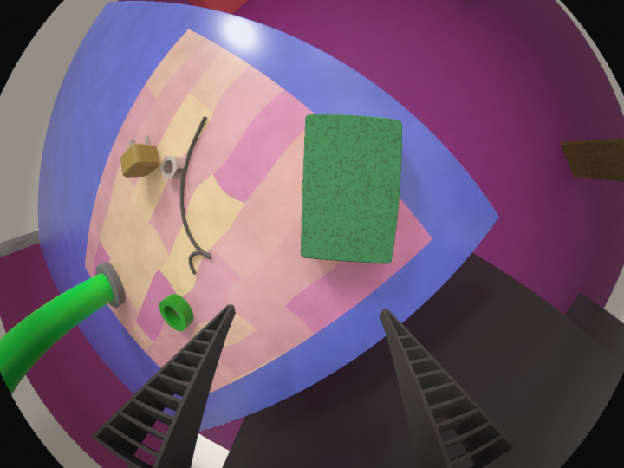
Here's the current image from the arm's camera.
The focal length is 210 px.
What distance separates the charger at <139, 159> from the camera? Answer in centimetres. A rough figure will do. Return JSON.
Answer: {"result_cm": 17}
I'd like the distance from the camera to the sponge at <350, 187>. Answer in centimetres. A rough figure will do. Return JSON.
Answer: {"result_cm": 15}
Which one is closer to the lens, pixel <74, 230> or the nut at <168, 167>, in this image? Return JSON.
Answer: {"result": "nut at <168, 167>"}
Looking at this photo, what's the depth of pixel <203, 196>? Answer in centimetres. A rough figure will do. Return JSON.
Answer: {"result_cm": 21}
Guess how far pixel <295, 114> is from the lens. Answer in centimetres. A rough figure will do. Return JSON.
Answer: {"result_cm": 18}
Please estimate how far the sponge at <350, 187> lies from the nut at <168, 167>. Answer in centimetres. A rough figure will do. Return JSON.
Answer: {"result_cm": 20}
